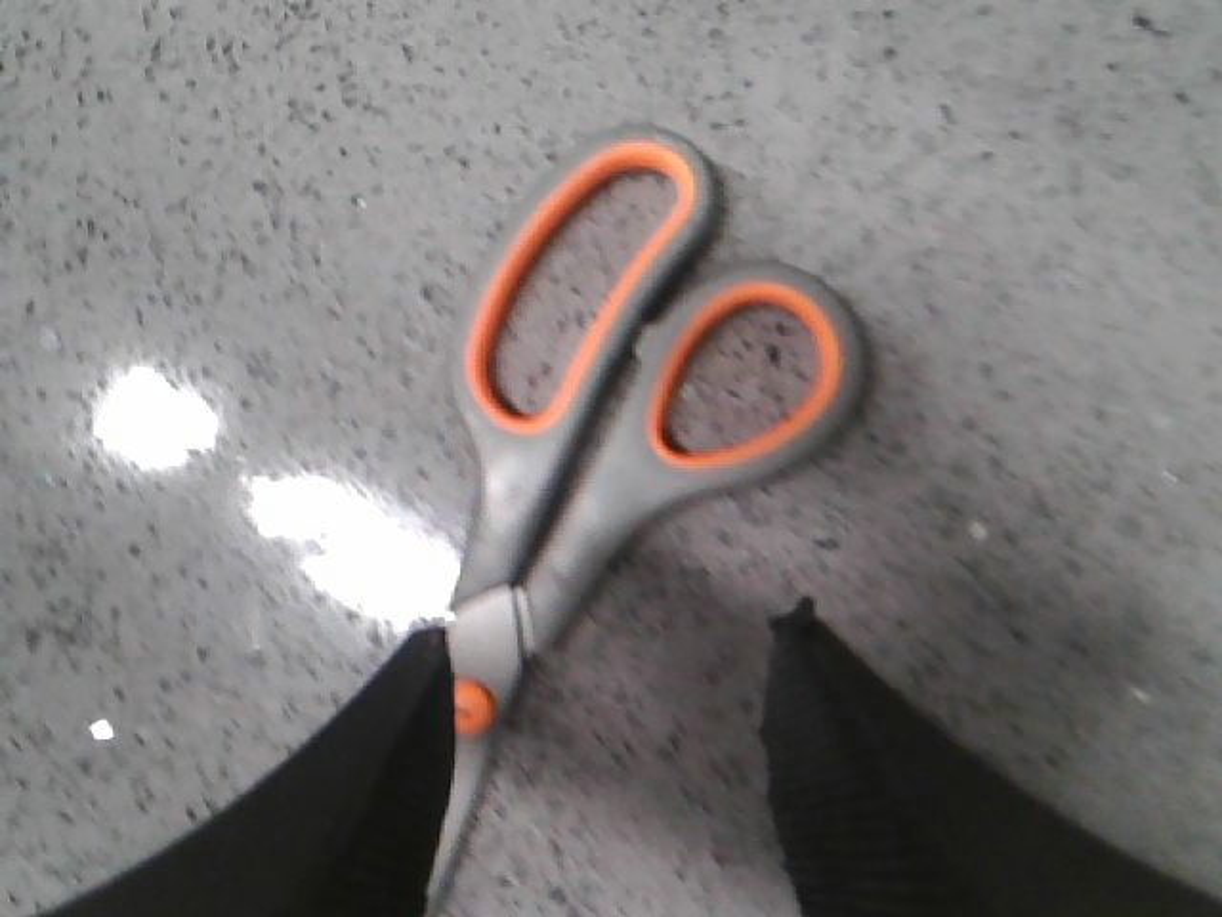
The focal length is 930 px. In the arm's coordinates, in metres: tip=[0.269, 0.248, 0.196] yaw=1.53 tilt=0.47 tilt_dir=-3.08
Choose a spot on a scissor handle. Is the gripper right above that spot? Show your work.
Scissor handle: at (527, 449)
Where the gripper would land: (640, 632)
Gap right in the image ≈ -0.021 m
Gap up in the image ≈ 0.037 m
Image right, in the arm's axes = (cos(yaw), sin(yaw)) = (cos(1.53), sin(1.53)) = (0.041, 0.999)
Image up, in the arm's axes = (-sin(yaw), cos(yaw)) = (-0.999, 0.041)
Move = gap right × image right + gap up × image up = -0.021 × (0.041, 0.999) + 0.037 × (-0.999, 0.041) = (-0.038, -0.019) m
Goal = tip + move = (0.269, 0.248) + (-0.038, -0.019) = (0.231, 0.229) m
Distance to move = √((-0.038)² + (-0.019)²) = 0.042 m
Lined up (within 0.02 m)? 0.042 ≥ 0.02, so no
